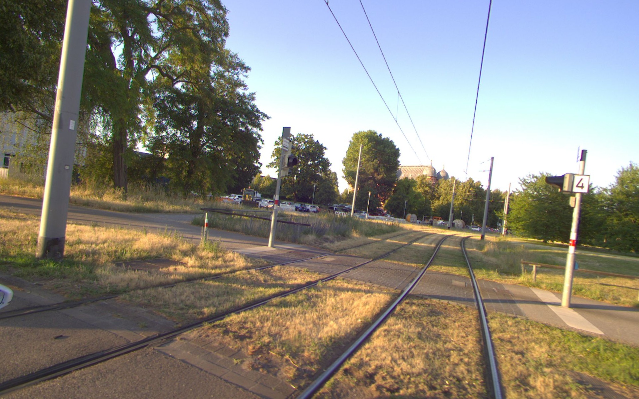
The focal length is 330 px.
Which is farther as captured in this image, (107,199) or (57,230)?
(107,199)

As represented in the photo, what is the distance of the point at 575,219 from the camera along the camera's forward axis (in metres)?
36.2

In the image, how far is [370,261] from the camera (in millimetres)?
10957

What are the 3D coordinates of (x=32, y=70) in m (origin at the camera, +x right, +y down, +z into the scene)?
(-7.48, -3.44, 8.51)

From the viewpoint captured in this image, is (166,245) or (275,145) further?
(275,145)

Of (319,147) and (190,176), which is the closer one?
(190,176)

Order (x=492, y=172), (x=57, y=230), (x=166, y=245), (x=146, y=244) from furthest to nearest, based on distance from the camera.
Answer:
(x=492, y=172) → (x=166, y=245) → (x=146, y=244) → (x=57, y=230)

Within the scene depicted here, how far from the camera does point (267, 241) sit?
470 inches

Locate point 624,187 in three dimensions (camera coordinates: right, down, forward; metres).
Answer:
(31.65, -2.12, 34.24)

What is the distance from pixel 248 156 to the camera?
27634 mm

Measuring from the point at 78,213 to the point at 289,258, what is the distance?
8.55 meters

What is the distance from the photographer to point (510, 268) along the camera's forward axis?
13.4 m

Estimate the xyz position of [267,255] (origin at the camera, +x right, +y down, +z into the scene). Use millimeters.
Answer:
(-1467, 1229, 8969)

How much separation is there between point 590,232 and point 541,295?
3860cm

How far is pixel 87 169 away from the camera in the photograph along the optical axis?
939 inches

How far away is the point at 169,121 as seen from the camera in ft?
76.3

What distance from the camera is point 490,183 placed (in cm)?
3541

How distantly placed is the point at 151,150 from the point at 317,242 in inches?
797

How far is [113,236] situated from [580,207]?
4389 centimetres

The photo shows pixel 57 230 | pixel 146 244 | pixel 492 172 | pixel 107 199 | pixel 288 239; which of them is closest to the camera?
pixel 57 230

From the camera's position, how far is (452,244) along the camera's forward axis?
23.4 m

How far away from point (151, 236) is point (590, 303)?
11142 mm

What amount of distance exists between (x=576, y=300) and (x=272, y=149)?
6864 centimetres
